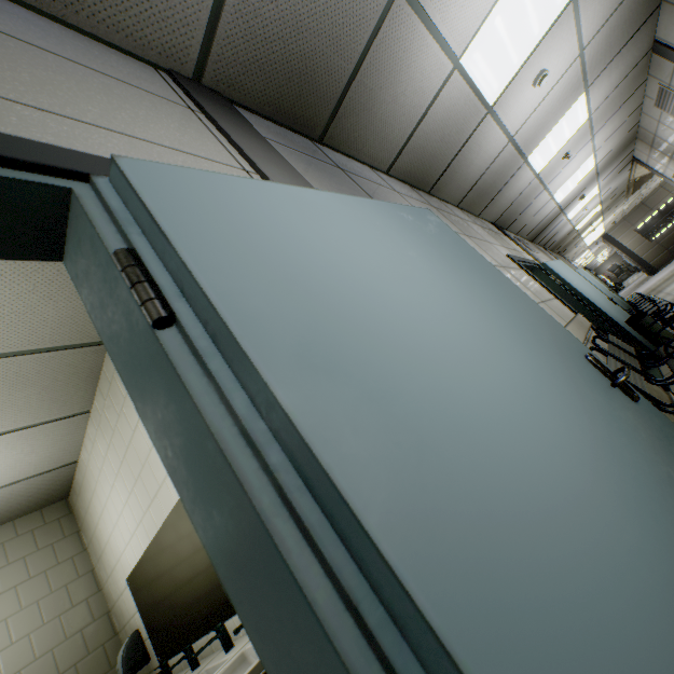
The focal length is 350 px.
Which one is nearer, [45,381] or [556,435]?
[556,435]

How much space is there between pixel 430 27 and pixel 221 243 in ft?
9.30

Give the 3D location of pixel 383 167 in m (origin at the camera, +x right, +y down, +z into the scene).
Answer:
(0.44, -1.61, 3.30)

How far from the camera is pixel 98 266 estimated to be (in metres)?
0.70

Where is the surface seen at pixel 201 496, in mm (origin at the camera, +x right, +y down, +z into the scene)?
(-224, 264, 565)

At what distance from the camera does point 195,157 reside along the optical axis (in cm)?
120

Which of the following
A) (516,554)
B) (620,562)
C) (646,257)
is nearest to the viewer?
(516,554)

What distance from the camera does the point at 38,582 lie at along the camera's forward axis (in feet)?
12.3

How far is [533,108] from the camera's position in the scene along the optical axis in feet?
13.8

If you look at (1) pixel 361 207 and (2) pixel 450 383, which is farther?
(1) pixel 361 207

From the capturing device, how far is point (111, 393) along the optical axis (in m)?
2.93

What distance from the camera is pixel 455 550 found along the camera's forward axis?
47 centimetres

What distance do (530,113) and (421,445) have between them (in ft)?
17.0

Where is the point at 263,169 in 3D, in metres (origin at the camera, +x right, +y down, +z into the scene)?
(-0.30, -0.68, 1.41)

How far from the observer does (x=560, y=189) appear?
7.50 metres

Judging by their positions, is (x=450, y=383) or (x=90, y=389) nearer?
(x=450, y=383)

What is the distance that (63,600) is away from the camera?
12.3ft

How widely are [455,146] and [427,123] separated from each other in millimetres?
731

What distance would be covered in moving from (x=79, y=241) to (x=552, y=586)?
1.08 metres

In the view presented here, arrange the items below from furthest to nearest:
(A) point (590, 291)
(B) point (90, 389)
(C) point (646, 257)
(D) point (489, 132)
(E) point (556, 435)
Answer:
(C) point (646, 257), (A) point (590, 291), (D) point (489, 132), (B) point (90, 389), (E) point (556, 435)

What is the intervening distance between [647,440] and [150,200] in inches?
59.1

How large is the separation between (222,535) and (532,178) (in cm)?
714

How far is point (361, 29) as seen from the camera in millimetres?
2164
